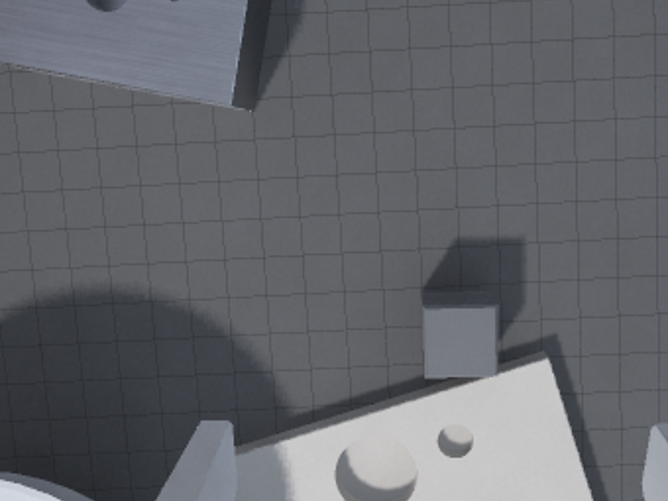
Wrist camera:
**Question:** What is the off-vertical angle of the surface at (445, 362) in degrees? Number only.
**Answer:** 90

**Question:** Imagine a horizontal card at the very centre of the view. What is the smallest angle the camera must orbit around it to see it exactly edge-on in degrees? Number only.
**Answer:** 80

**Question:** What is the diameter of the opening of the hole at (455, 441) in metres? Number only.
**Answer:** 0.015

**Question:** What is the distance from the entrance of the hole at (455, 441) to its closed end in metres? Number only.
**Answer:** 0.006

